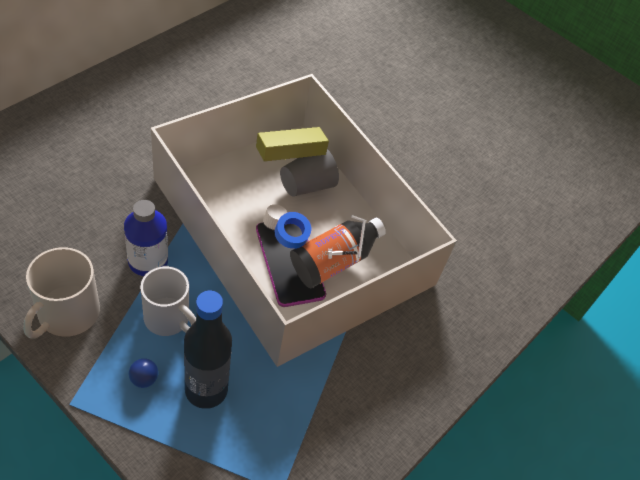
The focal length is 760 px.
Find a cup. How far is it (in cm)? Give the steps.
Pixel: (310, 174)
Edges: (282, 182), (336, 166)
Size in pixels = sqrt((336 - 282)**2 + (182 - 166)**2) = 56 px
True size ~ 9.5 cm
Distance = focal length * true size / size in pixels = 760 * 9.5 / 56 = 128.9 cm
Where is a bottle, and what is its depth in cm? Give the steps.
Pixel: (337, 239)
Edges: (296, 272), (382, 225)
Size in pixels = sqrt((382 - 296)**2 + (272 - 225)**2) = 98 px
True size ~ 15.2 cm
Distance = focal length * true size / size in pixels = 760 * 15.2 / 98 = 117.9 cm
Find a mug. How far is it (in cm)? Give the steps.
Pixel: (166, 292)
Edges: (159, 267), (172, 334)
Size in pixels = sqrt((172 - 159)**2 + (334 - 267)**2) = 68 px
True size ~ 10.1 cm
Distance = focal length * true size / size in pixels = 760 * 10.1 / 68 = 112.9 cm
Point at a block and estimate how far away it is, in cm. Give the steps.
Pixel: (291, 144)
Edges: (256, 147), (327, 139)
Size in pixels = sqrt((327 - 256)**2 + (147 - 139)**2) = 71 px
True size ~ 11.5 cm
Distance = focal length * true size / size in pixels = 760 * 11.5 / 71 = 123.1 cm
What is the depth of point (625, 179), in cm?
143.0
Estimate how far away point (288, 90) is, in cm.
129.3
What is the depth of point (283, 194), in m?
1.29
